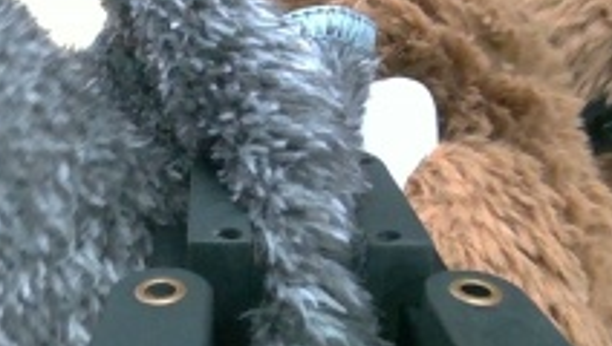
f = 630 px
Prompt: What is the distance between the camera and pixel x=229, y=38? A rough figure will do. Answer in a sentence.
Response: I'd estimate 98 mm.

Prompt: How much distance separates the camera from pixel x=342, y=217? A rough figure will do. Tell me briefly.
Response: Roughly 88 mm.

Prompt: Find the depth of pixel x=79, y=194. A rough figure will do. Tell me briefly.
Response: Maybe 96 mm.

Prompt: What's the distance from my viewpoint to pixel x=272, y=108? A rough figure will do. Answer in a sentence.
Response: The camera is 94 mm from pixel x=272, y=108.

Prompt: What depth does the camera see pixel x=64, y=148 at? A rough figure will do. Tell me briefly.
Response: Approximately 99 mm.

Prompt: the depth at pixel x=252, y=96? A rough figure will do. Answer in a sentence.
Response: Its depth is about 95 mm.

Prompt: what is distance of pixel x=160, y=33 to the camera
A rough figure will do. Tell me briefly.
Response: Close to 100 mm.

